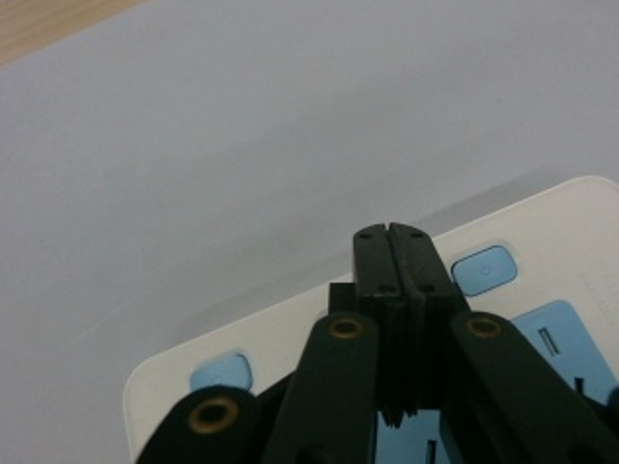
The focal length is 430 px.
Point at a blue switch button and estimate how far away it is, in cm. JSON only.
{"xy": [483, 271], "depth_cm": 12.5}
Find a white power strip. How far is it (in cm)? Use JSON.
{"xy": [561, 264], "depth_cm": 12.2}
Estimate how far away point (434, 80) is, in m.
0.188
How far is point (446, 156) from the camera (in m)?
0.174
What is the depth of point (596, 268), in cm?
12.0
